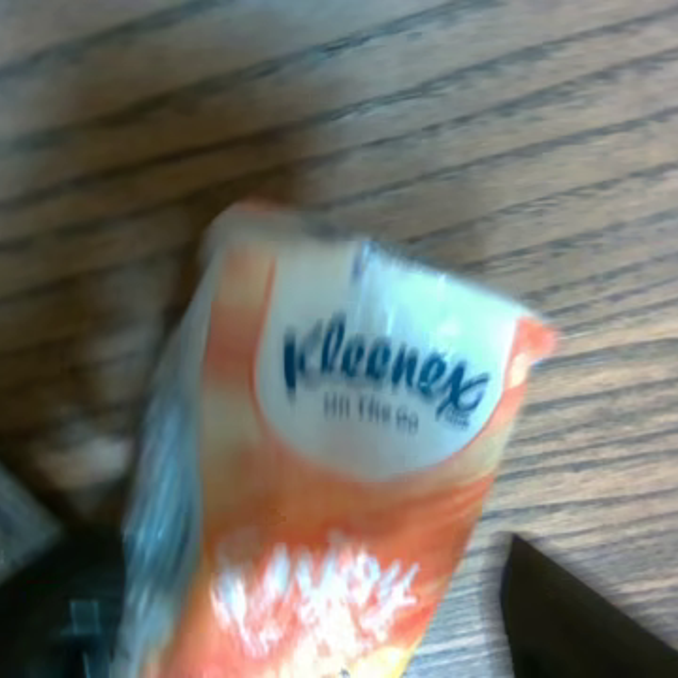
* **TCP correction for the orange plastic Kleenex tissue pack:** Right: 6 mm, then up: 35 mm.
* **the orange plastic Kleenex tissue pack depth value:** 75 mm.
